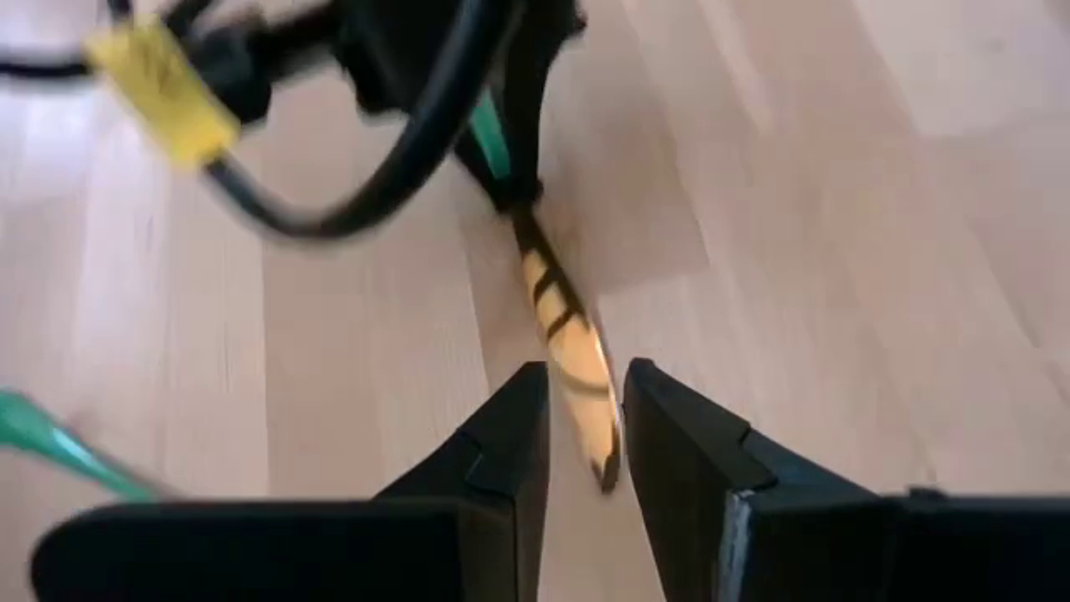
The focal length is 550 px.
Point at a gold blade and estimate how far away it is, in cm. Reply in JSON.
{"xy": [570, 331], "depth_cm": 21.0}
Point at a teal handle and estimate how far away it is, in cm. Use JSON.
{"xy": [30, 433], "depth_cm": 23.1}
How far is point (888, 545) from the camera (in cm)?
3.7
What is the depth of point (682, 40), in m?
0.246
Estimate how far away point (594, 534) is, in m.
0.186
